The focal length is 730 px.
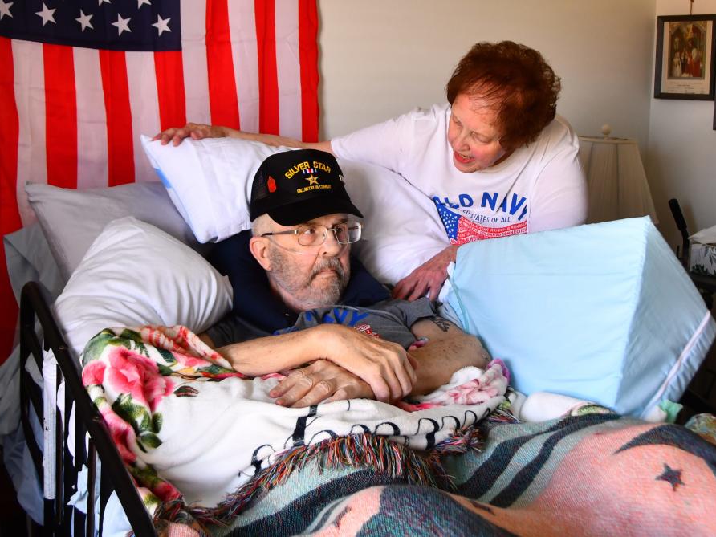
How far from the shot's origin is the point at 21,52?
6.09ft

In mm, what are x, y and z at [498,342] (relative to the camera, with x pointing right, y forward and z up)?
(291, 1514, -153)

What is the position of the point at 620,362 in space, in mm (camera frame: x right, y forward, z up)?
(452, 1259, -162)

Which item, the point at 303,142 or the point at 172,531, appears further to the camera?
the point at 303,142

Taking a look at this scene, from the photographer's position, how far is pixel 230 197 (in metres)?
1.77

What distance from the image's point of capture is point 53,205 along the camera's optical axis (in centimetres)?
171

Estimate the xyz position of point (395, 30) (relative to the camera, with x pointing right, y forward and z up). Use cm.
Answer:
(13, 247, 81)

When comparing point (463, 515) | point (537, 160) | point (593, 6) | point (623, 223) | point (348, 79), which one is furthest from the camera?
point (593, 6)

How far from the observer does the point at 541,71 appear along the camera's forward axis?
188cm

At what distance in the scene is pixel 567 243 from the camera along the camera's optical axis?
141cm

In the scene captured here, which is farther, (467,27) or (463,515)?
(467,27)

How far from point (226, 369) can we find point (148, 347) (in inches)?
5.8

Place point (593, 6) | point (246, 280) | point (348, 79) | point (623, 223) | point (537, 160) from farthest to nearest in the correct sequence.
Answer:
point (593, 6) > point (348, 79) > point (537, 160) > point (246, 280) > point (623, 223)

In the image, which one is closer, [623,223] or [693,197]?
[623,223]

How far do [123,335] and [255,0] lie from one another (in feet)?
4.38

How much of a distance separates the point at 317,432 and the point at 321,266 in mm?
615

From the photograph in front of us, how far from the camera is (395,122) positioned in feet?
6.74

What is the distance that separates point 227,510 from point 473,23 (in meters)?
2.13

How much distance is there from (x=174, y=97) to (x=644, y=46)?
206cm

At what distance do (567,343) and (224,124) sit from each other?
128 cm

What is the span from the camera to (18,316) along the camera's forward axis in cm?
193

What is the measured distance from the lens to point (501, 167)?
1985 millimetres

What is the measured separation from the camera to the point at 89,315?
1.33 m
